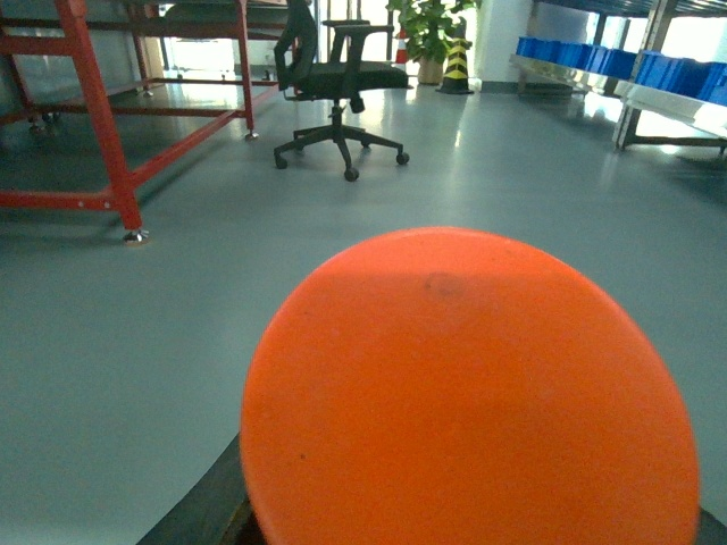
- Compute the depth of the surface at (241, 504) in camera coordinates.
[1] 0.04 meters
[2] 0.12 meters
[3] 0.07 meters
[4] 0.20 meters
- 3
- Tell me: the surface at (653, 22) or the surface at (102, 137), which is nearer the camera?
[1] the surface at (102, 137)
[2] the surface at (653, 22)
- 1
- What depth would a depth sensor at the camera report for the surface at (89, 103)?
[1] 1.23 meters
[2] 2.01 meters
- 1
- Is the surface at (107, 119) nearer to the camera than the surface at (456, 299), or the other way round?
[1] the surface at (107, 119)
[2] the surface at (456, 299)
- 2
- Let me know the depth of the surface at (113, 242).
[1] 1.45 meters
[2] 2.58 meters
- 1
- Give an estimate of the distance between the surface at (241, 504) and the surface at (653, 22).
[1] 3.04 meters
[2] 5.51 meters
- 1
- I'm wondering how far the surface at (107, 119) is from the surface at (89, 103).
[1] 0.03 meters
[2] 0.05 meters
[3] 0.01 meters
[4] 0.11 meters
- 2
